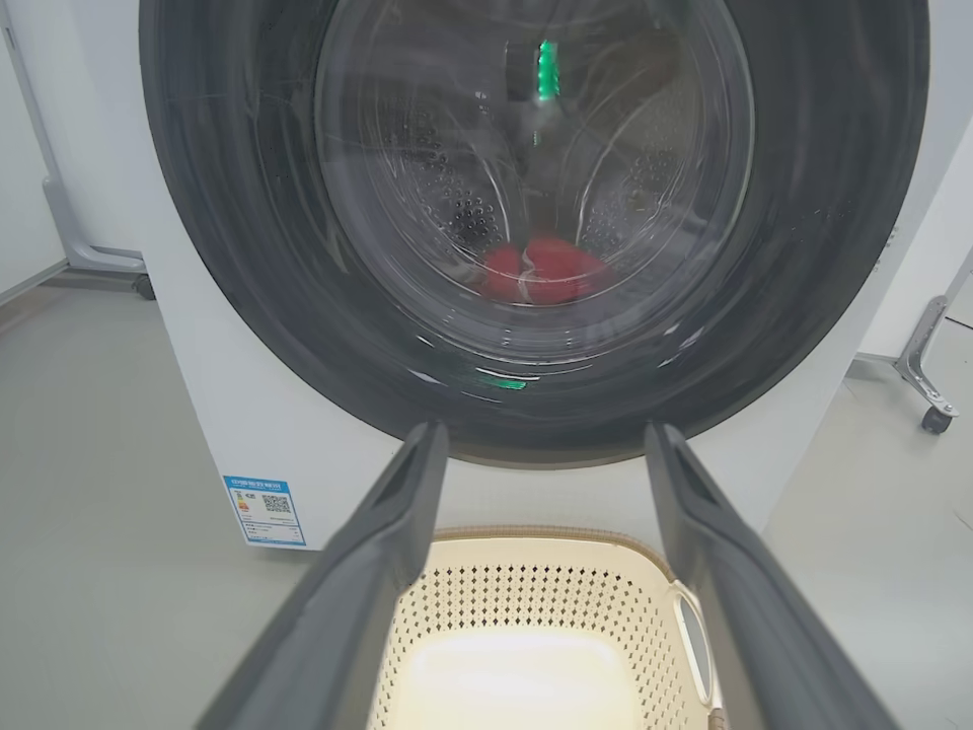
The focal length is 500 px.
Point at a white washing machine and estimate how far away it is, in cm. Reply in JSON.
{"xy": [508, 219], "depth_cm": 42.5}
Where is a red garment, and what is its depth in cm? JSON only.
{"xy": [562, 275], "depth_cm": 44.7}
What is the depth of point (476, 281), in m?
0.456
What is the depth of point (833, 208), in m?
0.316
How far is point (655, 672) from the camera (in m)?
0.435
